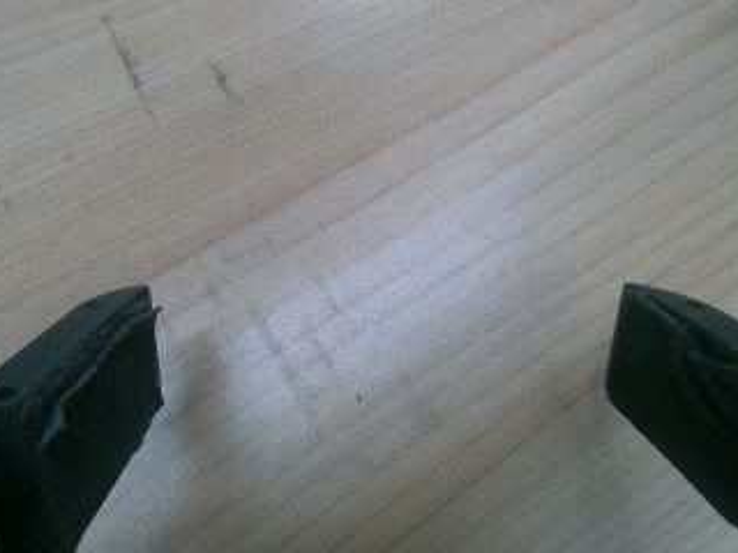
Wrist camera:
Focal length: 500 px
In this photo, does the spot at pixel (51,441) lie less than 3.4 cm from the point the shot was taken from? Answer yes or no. no
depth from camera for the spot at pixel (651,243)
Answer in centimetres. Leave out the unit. 12.5
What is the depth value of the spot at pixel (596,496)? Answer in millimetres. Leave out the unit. 107
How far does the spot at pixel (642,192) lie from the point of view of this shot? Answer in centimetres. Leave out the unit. 12.9
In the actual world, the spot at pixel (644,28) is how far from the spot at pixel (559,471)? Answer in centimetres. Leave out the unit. 12.2
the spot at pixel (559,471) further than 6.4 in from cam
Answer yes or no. no
